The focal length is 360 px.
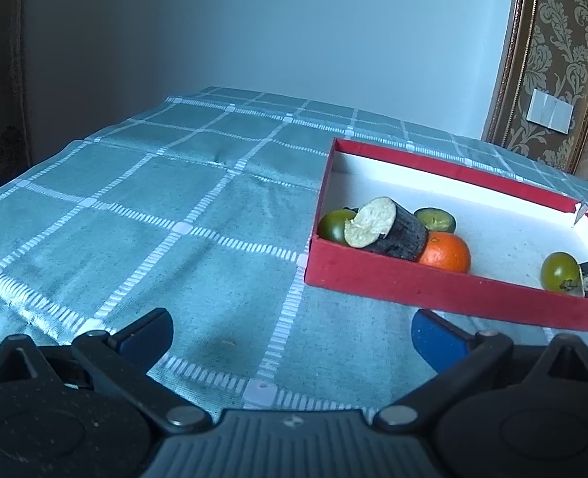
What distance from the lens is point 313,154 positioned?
40.3cm

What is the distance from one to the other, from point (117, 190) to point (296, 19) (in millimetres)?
649

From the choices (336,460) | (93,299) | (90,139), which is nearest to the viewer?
(336,460)

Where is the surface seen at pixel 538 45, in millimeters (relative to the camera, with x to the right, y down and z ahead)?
(626, -485, 670)

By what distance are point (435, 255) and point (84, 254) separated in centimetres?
21.5

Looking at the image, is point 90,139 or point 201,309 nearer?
point 201,309

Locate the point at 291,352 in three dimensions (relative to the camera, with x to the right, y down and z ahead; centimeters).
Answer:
(-0.1, 5.6, 17.4)

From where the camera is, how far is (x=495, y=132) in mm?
794

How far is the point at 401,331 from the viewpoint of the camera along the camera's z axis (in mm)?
195

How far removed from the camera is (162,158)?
34.0 centimetres

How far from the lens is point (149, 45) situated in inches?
28.24

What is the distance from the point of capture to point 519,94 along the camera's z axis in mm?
743

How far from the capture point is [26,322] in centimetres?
15.1

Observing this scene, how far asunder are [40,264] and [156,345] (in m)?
0.135

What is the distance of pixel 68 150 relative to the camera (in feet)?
1.097

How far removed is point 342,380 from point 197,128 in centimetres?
37.0

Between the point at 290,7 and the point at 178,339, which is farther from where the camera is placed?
the point at 290,7

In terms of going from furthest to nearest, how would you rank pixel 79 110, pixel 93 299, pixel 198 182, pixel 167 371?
pixel 79 110 > pixel 198 182 > pixel 93 299 > pixel 167 371

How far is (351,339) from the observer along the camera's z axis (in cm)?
18.7

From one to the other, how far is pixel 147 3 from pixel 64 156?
0.575 m

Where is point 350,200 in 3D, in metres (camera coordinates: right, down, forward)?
(0.049, -0.034, 0.313)

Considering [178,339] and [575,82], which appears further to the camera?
[575,82]

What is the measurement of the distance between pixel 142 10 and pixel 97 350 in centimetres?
86.1
